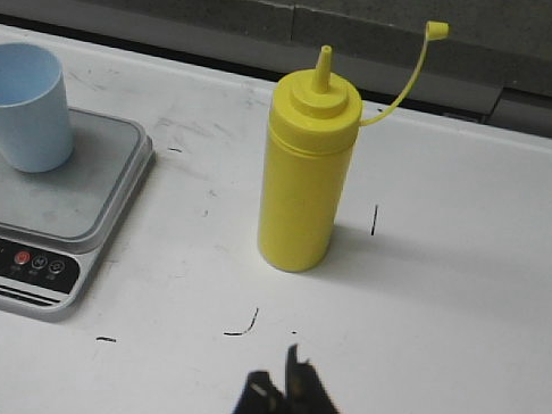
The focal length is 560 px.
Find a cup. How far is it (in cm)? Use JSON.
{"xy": [9, 83], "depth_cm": 45.4}
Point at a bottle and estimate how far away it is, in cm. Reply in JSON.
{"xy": [315, 117], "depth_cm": 35.6}
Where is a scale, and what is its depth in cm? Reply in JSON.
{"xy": [11, 240], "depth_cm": 45.6}
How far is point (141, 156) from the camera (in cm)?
51.2
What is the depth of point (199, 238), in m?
0.499
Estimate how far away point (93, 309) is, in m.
0.450
